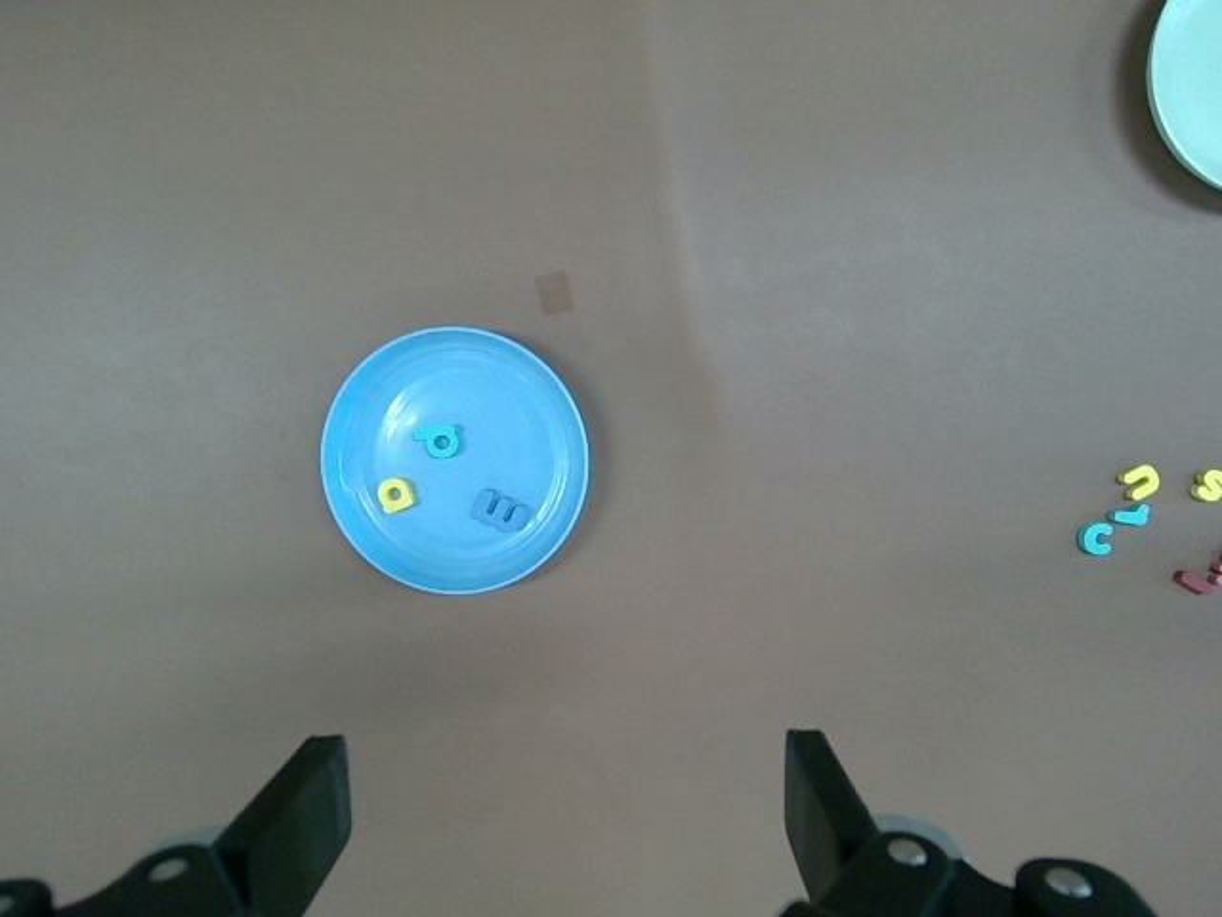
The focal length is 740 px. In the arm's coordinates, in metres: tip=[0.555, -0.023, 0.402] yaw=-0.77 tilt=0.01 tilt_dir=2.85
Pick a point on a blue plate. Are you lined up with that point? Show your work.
Blue plate: at (455, 447)
Spot straight below the gripper: (609, 498)
Error right in the picture ≈ -0.115 m
Error up in the picture ≈ 0.041 m
Picture right, in the arm's axes = (cos(yaw), sin(yaw)) = (cos(-0.77), sin(-0.77)) = (0.718, -0.696)
Picture up, in the arm's axes = (-sin(yaw), cos(yaw)) = (0.696, 0.718)
Move = error right × picture right + error up × picture up = -0.115 × (0.718, -0.696) + 0.041 × (0.696, 0.718) = (-0.054, 0.109) m
New position = tip + move = (0.555, -0.023) + (-0.054, 0.109) = (0.501, 0.086) m
Distance to move = √((-0.054)² + 0.109²) = 0.122 m
Lined up (within 0.02 m)? 0.122 ≥ 0.02, so no
